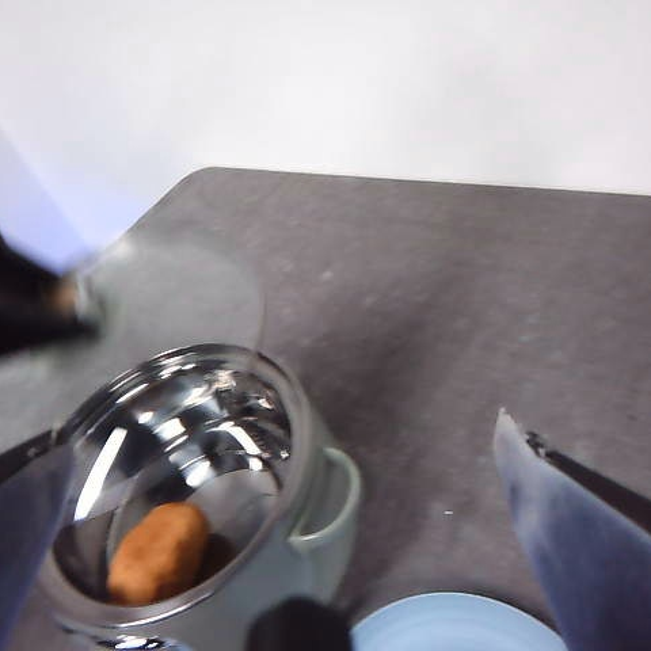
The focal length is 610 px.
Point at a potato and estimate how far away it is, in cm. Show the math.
Position in the image: (159, 551)
Edges: (114, 554), (204, 554)
Size in the image = 204 − 114 = 90 px
True size ≈ 6.6 cm
Depth = focal length × true size ÷ size in the image = 610 × 6.6 ÷ 90 = 44.7 cm
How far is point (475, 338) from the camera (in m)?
0.610
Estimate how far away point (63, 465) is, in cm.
11.9
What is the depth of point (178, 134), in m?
1.073
